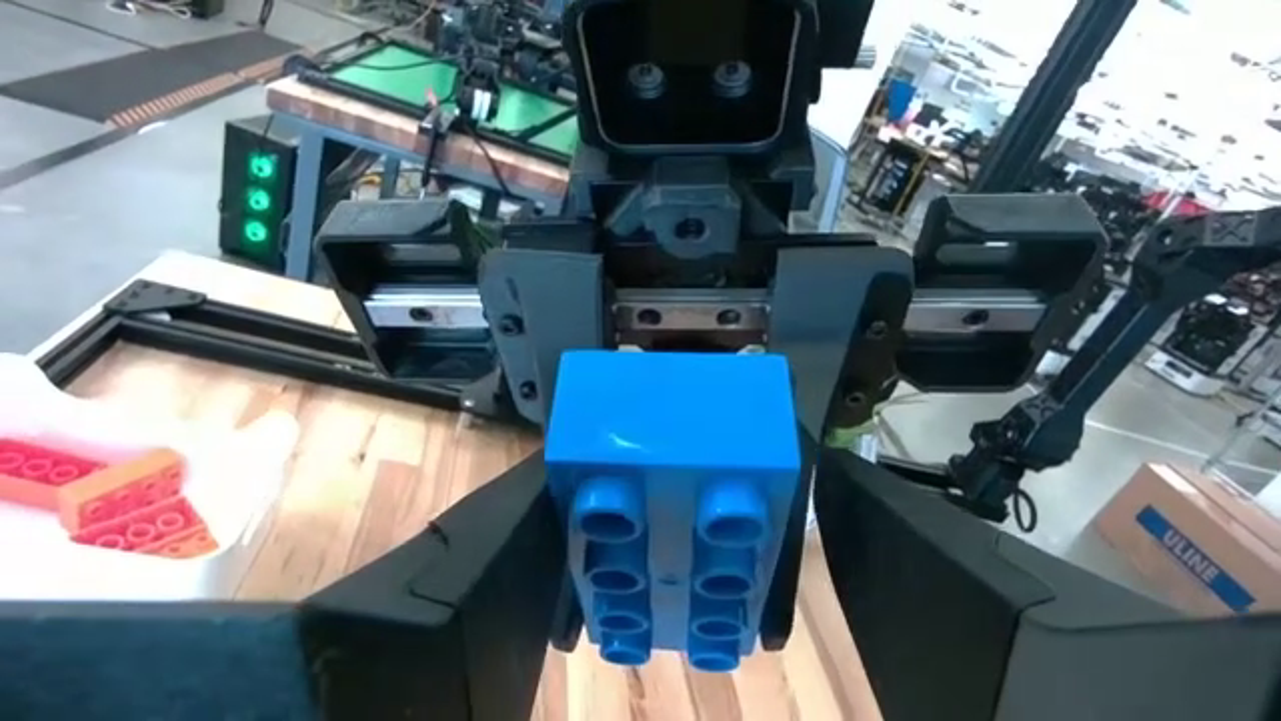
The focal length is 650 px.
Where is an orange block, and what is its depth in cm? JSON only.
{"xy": [141, 481], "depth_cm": 42.4}
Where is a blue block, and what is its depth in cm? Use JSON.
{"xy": [673, 441], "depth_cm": 8.9}
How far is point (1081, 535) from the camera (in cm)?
252.7
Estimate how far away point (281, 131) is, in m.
2.310
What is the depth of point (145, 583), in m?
0.338
